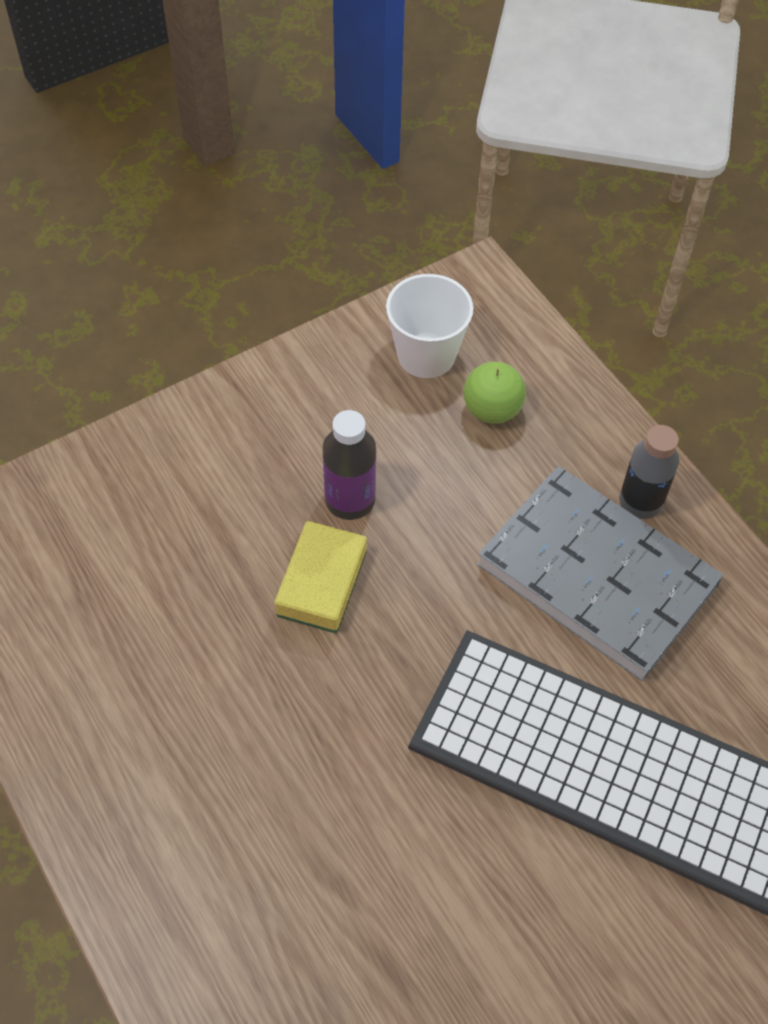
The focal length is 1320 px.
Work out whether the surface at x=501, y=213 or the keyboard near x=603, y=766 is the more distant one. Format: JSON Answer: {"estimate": "surface at x=501, y=213"}
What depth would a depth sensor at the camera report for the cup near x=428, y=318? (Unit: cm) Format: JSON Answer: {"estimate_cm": 144}
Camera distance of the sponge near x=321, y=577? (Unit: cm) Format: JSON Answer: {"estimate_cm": 126}
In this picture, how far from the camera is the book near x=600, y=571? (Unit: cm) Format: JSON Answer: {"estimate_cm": 128}
